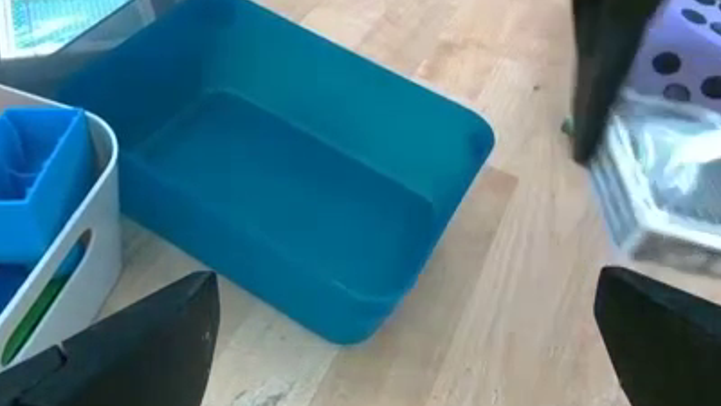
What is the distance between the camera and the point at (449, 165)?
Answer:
Estimated at 32.2 cm.
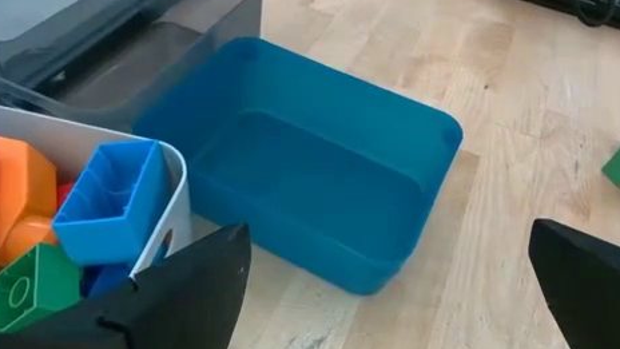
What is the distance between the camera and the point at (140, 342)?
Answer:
Estimated at 6.4 cm.
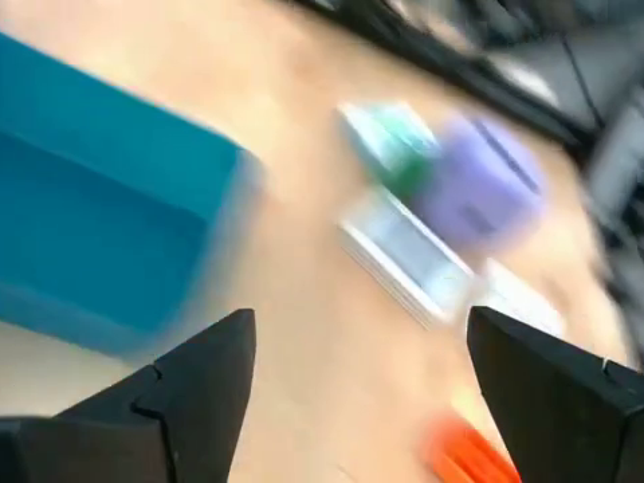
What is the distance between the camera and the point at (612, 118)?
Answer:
Estimated at 54.9 cm.
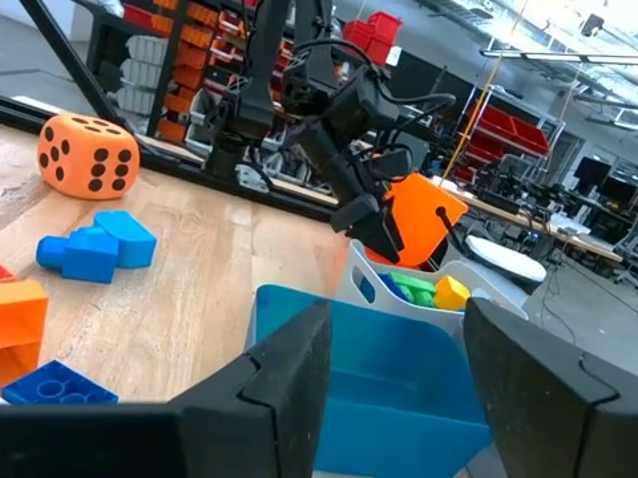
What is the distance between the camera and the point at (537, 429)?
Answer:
Estimated at 6.8 cm.
